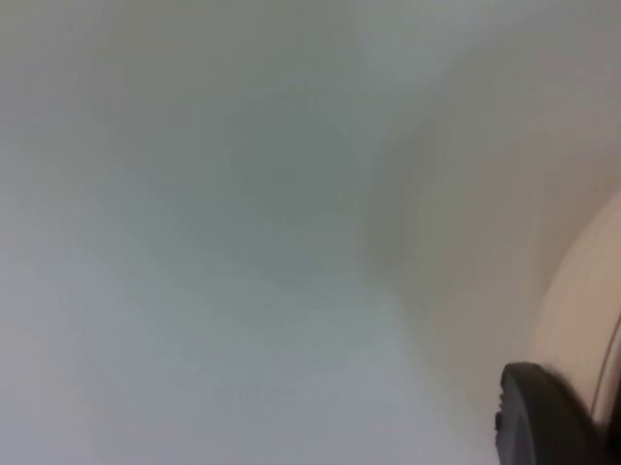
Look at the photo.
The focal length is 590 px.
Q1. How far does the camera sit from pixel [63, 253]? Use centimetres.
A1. The depth is 15.9 cm.

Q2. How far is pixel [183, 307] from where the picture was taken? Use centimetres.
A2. Pixel [183, 307] sits about 16.3 cm away.

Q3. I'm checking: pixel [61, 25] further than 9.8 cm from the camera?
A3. yep

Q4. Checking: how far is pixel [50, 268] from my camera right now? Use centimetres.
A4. Its depth is about 16.0 cm.

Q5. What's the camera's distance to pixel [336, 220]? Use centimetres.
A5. 15.9 cm from the camera.

